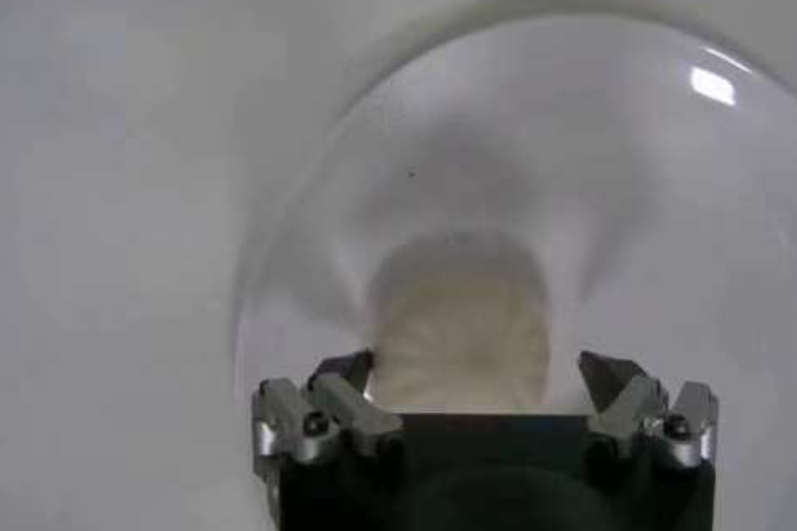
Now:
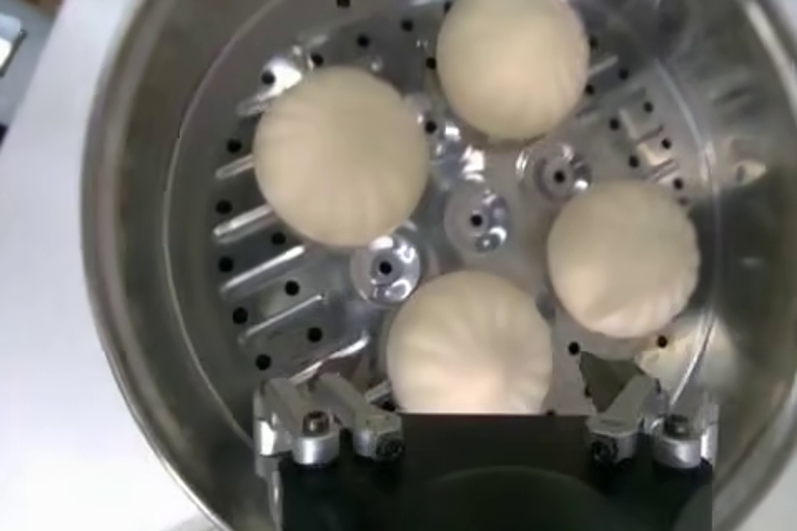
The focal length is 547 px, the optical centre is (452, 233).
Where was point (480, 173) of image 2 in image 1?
out of view
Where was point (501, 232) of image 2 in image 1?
out of view
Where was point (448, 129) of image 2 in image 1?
out of view
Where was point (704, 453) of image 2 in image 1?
on the gripper
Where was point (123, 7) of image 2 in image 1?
out of view
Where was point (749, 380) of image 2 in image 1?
out of view
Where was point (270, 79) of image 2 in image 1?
out of view
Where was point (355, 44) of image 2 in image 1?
out of view
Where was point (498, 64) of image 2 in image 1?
out of view
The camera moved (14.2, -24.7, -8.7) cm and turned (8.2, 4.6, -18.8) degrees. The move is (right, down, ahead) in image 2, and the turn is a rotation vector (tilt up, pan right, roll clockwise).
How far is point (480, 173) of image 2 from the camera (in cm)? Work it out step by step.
Same point in image 1: out of view, so can't triangulate
Depth by eye ≈ 26.8 cm
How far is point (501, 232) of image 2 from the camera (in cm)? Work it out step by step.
Same point in image 1: out of view, so can't triangulate
Depth by eye ≈ 26.5 cm
